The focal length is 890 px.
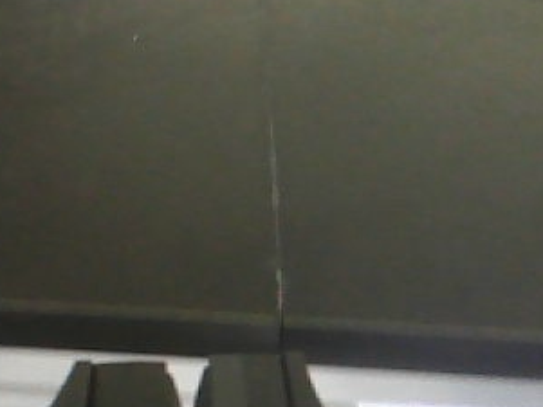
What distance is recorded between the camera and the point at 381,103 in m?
0.556

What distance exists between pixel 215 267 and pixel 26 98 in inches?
7.97

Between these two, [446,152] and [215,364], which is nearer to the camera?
[215,364]

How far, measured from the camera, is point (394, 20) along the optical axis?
68.3 cm

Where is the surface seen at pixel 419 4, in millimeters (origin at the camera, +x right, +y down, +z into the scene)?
(115, -156, 714)

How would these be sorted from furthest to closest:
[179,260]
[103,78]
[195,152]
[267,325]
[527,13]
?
1. [527,13]
2. [103,78]
3. [195,152]
4. [179,260]
5. [267,325]

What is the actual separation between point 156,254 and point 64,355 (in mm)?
62

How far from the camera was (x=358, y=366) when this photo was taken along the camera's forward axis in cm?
38.8

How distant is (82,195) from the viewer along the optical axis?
0.443 meters

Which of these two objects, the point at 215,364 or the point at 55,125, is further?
the point at 55,125

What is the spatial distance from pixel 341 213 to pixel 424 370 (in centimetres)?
9.2

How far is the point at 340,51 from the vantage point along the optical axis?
0.624 meters

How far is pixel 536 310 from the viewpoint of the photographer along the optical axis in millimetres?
395

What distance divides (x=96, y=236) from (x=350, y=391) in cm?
13.6

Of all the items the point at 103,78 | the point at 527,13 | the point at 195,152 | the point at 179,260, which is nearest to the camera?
the point at 179,260

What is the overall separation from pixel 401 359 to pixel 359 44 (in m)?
0.311

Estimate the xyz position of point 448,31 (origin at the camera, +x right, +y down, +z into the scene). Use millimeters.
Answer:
(128, -126, 667)

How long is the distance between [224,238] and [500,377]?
0.135 m

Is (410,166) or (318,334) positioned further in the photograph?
(410,166)

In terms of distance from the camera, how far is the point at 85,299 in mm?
375

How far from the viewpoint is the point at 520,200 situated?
0.469m

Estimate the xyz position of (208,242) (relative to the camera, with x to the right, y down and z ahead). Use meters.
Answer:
(-0.030, 0.019, 0.418)

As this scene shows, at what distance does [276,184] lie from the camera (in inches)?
18.35
